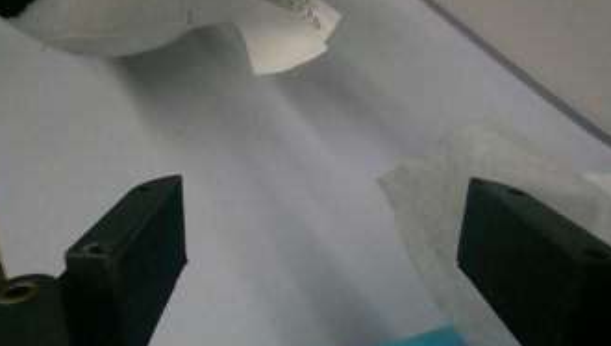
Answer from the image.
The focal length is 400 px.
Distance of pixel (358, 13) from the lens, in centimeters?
~27 cm
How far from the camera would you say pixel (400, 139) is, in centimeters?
~22 cm
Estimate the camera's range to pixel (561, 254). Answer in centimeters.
~7 cm
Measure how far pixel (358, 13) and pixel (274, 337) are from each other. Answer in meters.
~0.20 m
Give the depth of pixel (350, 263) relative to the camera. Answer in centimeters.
~19 cm
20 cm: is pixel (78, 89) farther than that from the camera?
yes
